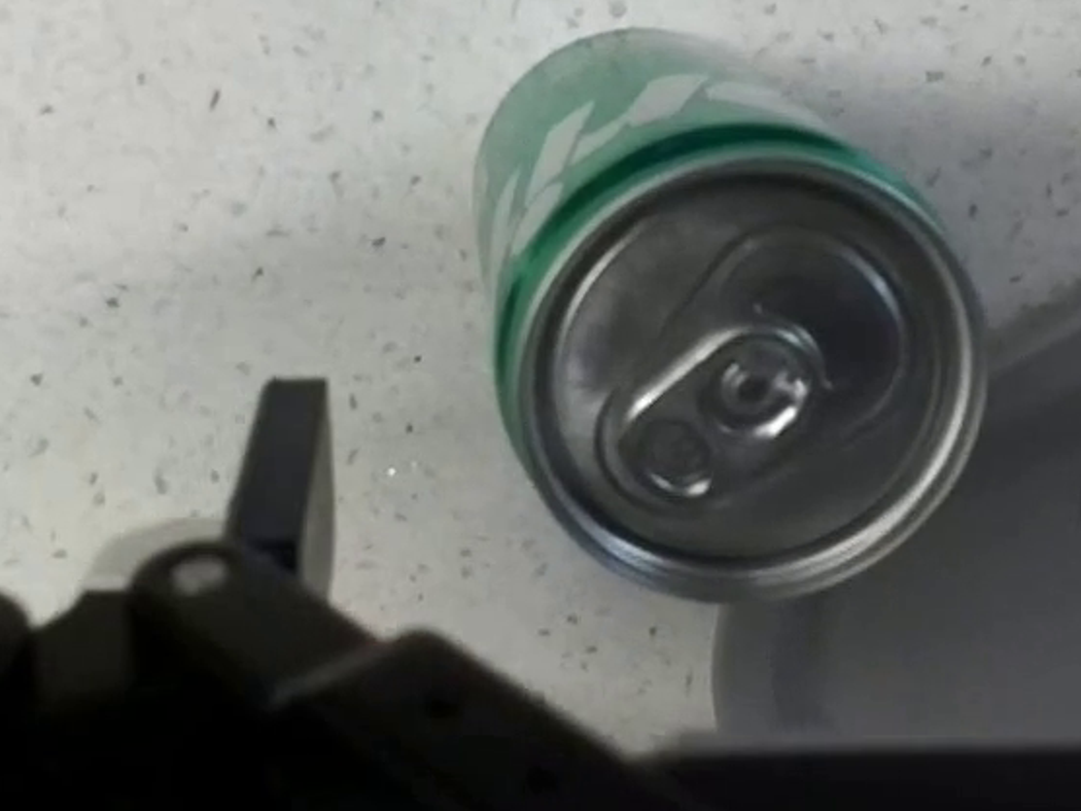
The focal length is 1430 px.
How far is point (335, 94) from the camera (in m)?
0.26
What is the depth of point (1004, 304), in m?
0.27
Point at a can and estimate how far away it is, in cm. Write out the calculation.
Location: (737, 319)
Endpoints: (494, 340), (968, 280)
Apparent span = sqrt((968 - 494)^2 + (340 - 280)^2) = 478 px
Physical span ≈ 5.8 cm
Distance from the camera = focal length * physical span / apparent span = 1430 * 5.8 / 478 = 17.4 cm
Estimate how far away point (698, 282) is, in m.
0.17
